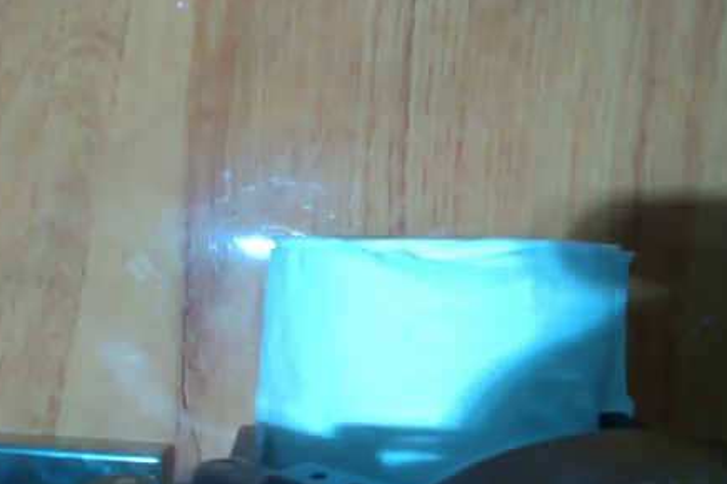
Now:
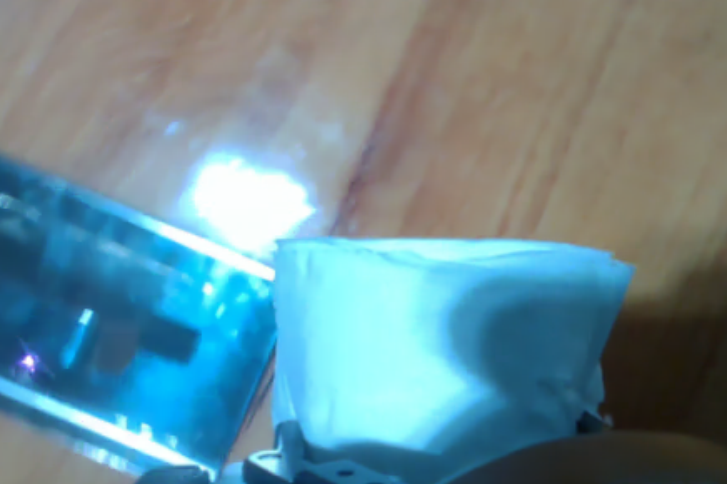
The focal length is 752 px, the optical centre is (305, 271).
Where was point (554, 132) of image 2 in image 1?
[381, 176]
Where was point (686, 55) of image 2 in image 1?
[497, 28]
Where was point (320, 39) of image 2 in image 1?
[88, 173]
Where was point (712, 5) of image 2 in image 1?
out of view
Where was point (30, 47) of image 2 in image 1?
out of view
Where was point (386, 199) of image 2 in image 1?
[225, 322]
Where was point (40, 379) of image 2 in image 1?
out of view
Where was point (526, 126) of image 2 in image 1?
[347, 180]
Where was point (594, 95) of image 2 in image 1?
[410, 116]
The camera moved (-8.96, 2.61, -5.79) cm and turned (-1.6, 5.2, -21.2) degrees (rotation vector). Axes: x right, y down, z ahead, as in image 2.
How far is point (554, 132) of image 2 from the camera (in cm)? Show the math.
In image 1: (381, 176)
Lens distortion: small
Corrected for the turn = (381, 176) rotated by (1.6, -5.2, 21.2) degrees = (347, 177)
Shift in x = 347 − 554 = -207 px
Pixels from centre = 347 − 305 = 42 px
Depth = (focal length × move right − pixels from centre × move ahead) / shift = (752 × (-8.96) − 42 × (-5.79)) / (-207) = (-6737.92 − (-243.18)) / (-207) = -6494.74 / (-207) = 31.4 cm
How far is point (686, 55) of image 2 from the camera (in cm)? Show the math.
In image 1: (497, 28)
Lens distortion: small
Corrected for the turn = (497, 28) rotated by (1.6, -5.2, 21.2) degrees = (505, 84)
Shift in x = 505 − 686 = -181 px
Pixels from centre = 505 − 305 = 200 px
Depth = (focal length × move right − pixels from centre × move ahead) / shift = (752 × (-8.96) − 200 × (-5.79)) / (-181) = (-6737.92 − (-1158)) / (-181) = -5579.92 / (-181) = 30.8 cm
